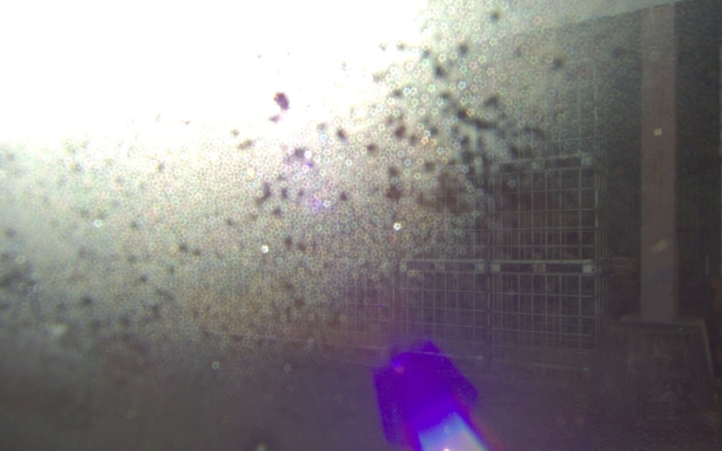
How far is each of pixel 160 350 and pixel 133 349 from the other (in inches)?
16.7

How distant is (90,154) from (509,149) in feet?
59.1

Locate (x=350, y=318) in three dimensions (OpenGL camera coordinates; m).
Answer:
(-0.15, -1.23, -7.88)

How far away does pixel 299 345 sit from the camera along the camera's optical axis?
8.66 meters

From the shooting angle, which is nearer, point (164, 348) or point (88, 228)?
point (164, 348)

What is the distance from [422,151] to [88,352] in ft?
18.6

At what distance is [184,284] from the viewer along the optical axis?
970 cm

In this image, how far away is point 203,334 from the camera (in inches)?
366

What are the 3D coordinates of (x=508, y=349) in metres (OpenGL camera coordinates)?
(2.08, -1.69, -8.10)

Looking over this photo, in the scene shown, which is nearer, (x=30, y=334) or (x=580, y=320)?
(x=580, y=320)

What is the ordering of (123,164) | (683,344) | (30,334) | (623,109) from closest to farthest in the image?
(683,344)
(30,334)
(623,109)
(123,164)

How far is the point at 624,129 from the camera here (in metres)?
15.3

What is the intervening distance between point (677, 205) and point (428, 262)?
2.82 m

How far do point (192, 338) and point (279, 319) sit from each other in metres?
1.49

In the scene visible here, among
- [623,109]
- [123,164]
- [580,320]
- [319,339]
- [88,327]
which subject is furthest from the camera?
[123,164]

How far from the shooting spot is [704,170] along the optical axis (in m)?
18.1

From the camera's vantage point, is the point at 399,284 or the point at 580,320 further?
the point at 399,284

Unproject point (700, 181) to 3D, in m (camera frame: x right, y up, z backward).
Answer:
(10.59, 1.32, -18.30)

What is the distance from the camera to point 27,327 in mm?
10969

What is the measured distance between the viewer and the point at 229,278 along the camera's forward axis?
975 cm

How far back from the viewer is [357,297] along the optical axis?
9.41 metres

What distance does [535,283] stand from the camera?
8.13 m

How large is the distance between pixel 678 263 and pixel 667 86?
1.75 m
